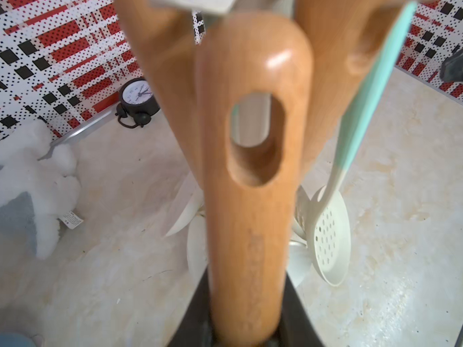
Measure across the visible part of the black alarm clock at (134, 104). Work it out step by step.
Actual span: about 10.5 cm
Edges: (124, 84), (144, 125)
Apparent span = sqrt((144 - 124)^2 + (125 - 84)^2) = 46 px
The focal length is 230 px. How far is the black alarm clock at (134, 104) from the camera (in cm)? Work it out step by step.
Depth = focal length * actual span / apparent span = 230 * 10.5 / 46 = 52.5 cm
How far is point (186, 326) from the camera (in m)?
0.061
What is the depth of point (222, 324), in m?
0.061
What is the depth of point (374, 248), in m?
0.396
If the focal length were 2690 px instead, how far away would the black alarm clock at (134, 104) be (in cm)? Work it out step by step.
Depth = focal length * actual span / apparent span = 2690 * 10.5 / 46 = 614.0 cm
